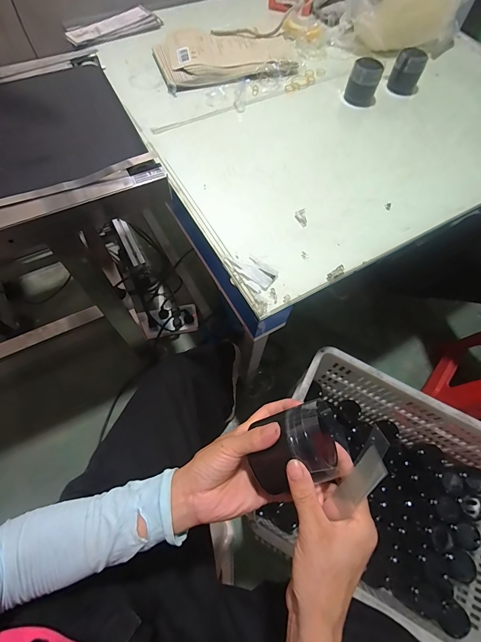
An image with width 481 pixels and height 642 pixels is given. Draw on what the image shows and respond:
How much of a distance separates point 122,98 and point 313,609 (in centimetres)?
87.9

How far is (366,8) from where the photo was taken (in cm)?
71.5

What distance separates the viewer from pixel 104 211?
49.6cm

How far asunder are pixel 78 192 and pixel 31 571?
462 millimetres

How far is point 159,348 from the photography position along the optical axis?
1.072 metres

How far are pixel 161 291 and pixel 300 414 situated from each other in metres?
0.957

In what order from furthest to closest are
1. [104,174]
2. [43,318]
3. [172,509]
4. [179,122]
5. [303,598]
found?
[43,318]
[179,122]
[104,174]
[172,509]
[303,598]

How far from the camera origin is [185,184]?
1.971 ft

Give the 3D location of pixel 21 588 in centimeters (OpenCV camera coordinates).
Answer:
(-19.4, 23.7, 28.0)

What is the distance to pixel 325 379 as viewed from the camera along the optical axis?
901 millimetres

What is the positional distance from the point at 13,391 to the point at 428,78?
143.1 centimetres

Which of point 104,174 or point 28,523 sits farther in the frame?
point 104,174

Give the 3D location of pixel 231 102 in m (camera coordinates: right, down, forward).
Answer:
(-0.020, -0.488, 0.703)

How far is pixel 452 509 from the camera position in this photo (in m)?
0.804

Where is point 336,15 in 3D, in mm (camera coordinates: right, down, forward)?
(242, -769, 794)

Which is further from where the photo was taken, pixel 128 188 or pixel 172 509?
pixel 128 188

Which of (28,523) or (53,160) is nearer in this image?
(28,523)

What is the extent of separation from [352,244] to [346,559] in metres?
0.472

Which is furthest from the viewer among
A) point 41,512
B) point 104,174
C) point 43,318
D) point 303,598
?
point 43,318

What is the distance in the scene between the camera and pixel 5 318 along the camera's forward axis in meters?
1.026

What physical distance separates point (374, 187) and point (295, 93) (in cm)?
31.3

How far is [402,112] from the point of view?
28.35 inches

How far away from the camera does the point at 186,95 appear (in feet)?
2.315
